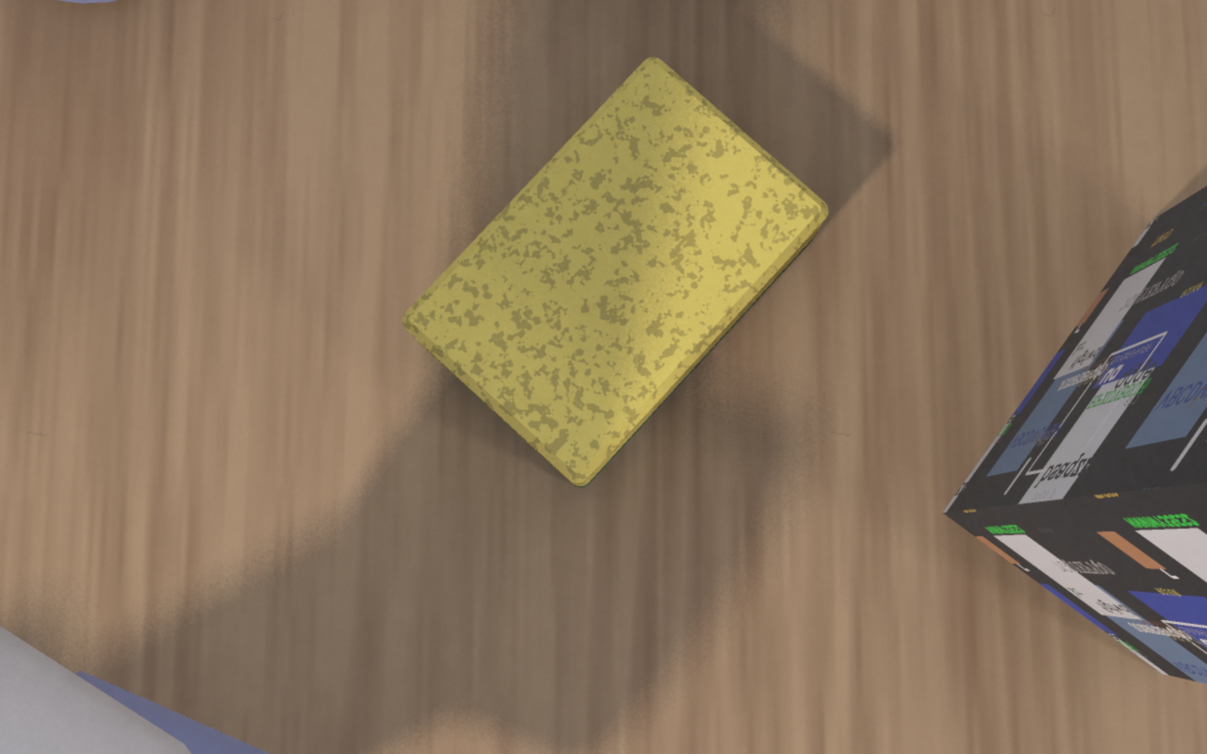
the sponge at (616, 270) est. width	6 centimetres
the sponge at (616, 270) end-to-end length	9 centimetres
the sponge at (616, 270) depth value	30 centimetres
